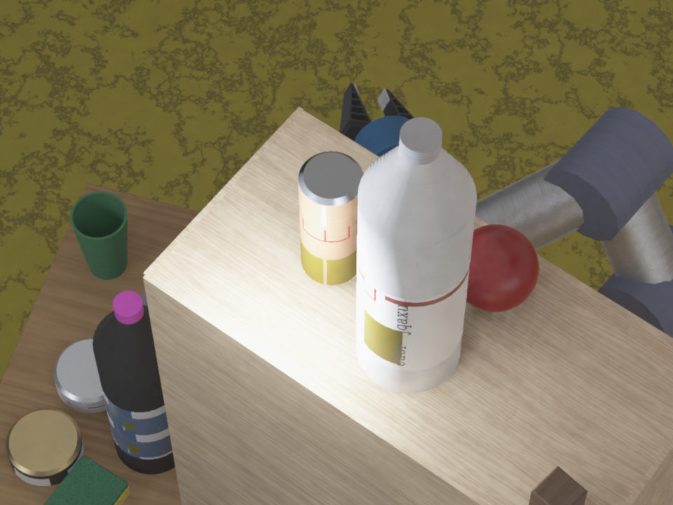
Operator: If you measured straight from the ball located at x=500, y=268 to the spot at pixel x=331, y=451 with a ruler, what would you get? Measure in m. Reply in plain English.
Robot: Straight-line distance, the ball located at x=500, y=268 to the spot at pixel x=331, y=451: 0.23 m.
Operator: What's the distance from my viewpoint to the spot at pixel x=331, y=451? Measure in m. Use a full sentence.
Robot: The spot at pixel x=331, y=451 appears at a camera distance of 1.69 m.
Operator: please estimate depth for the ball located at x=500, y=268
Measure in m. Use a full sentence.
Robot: Along the camera's viewing axis, the ball located at x=500, y=268 is 1.60 m out.
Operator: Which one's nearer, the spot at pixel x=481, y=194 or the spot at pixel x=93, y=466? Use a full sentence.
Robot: Comparing how far the spot at pixel x=481, y=194 and the spot at pixel x=93, y=466 are from the camera, the nearer is the spot at pixel x=93, y=466.
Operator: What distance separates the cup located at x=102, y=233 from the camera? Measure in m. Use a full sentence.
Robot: The depth of the cup located at x=102, y=233 is 2.34 m.
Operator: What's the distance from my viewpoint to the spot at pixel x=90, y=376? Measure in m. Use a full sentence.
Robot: By my estimate, the spot at pixel x=90, y=376 is 2.24 m from the camera.
